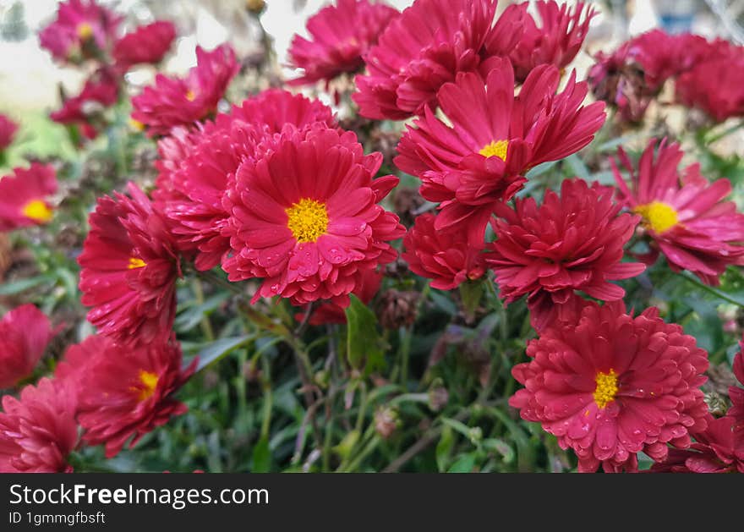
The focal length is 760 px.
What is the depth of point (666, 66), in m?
0.336
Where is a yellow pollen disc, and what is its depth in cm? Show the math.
Location: (657, 216)
Edge pixels: (633, 208), (678, 222)
Size in the image = sqrt((678 - 633)^2 + (222 - 208)^2) = 47 px
Real size ≈ 1.6 cm
Depth = focal length * real size / size in the image = 760 * 1.6 / 47 = 25.9 cm
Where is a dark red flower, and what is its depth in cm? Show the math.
Location: (614, 386)
Edge pixels: (512, 374), (702, 394)
Size in the image = sqrt((702 - 512)^2 + (394 - 374)^2) = 191 px
Real size ≈ 5.5 cm
Depth = focal length * real size / size in the image = 760 * 5.5 / 191 = 21.9 cm
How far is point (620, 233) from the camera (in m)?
0.216
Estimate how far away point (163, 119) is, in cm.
28.8
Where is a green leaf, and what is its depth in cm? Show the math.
Location: (363, 337)
Edge pixels: (353, 294), (369, 370)
Size in the image = sqrt((369 - 353)^2 + (370 - 294)^2) = 78 px
Real size ≈ 2.7 cm
Depth = focal length * real size / size in the image = 760 * 2.7 / 78 = 26.3 cm
